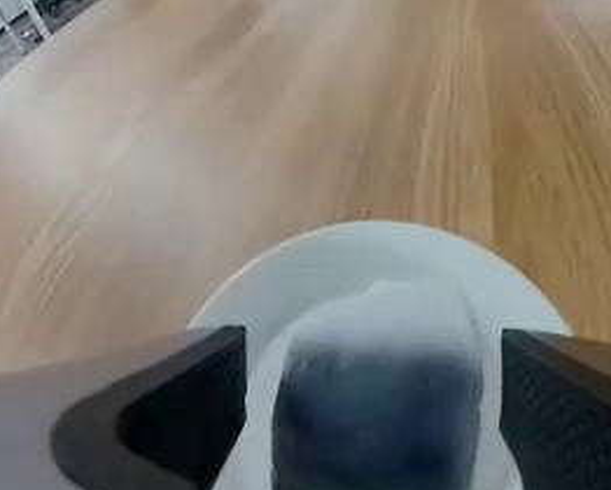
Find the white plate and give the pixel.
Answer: column 308, row 269
